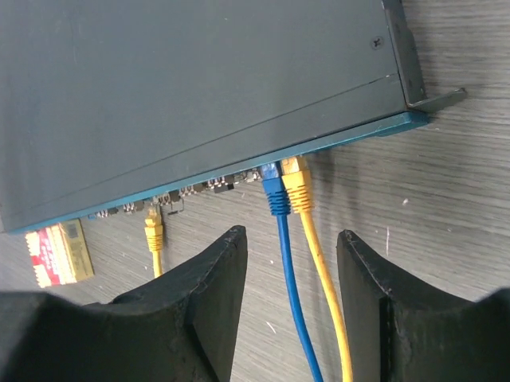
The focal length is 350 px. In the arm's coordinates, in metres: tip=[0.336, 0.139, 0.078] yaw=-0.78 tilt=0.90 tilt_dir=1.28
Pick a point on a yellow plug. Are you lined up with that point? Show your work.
Yellow plug: at (153, 220)
Where the gripper would land if lowered straight down: (348, 215)
Gap right in the picture ≈ -0.171 m
Gap up in the picture ≈ -0.017 m
Picture right, in the arm's axes = (cos(yaw), sin(yaw)) = (cos(-0.78), sin(-0.78)) = (0.711, -0.703)
Picture up, in the arm's axes = (-sin(yaw), cos(yaw)) = (0.703, 0.711)
Move = gap right · picture right + gap up · picture up = -0.171 · (0.711, -0.703) + (-0.017) · (0.703, 0.711) = (-0.134, 0.108) m
New position = tip + move = (0.336, 0.139) + (-0.134, 0.108) = (0.202, 0.247) m
Distance to move = √((-0.134)² + 0.108²) = 0.172 m
Lined up (within 0.02 m)? 0.172 ≥ 0.02, so no
